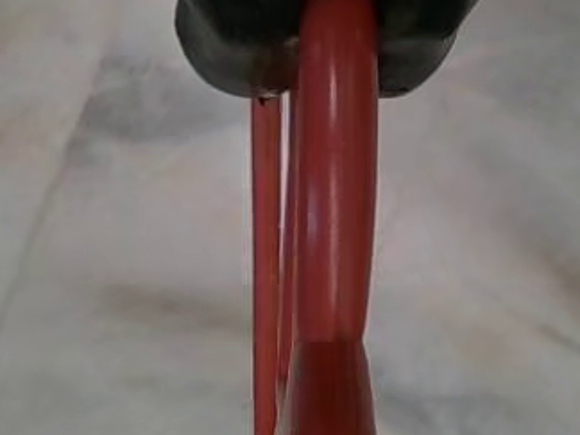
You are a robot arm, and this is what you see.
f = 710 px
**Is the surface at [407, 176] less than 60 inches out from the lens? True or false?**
True.

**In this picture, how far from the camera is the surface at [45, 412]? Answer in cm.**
76.1

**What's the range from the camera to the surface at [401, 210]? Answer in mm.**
667

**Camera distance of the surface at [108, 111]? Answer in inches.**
26.5

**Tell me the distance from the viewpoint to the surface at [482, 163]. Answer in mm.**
650

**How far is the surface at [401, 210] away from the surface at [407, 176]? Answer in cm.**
3.3

